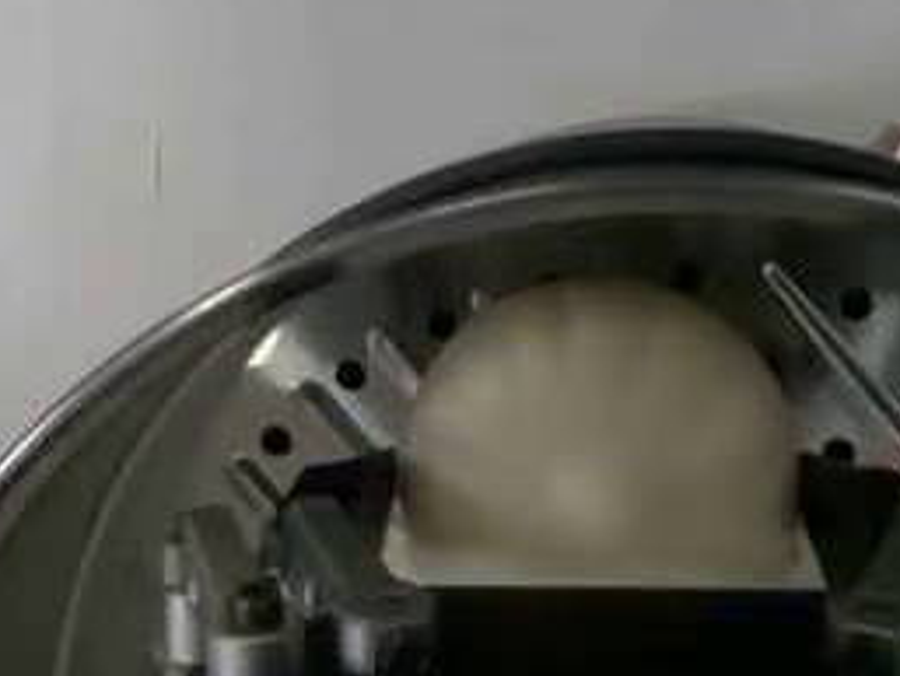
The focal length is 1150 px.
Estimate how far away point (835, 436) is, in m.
0.243
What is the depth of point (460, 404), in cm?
23.3
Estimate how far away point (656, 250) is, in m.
0.237
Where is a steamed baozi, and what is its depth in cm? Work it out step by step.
Position in the image: (593, 425)
Edges: (404, 434), (796, 434)
Apparent span = 796 - 404 = 392 px
Actual span ~ 8.1 cm
Depth = focal length * actual span / apparent span = 1150 * 8.1 / 392 = 23.8 cm
